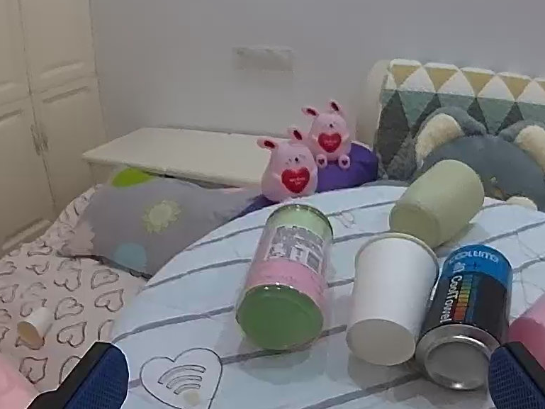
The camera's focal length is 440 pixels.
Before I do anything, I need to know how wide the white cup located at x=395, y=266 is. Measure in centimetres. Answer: 5.7
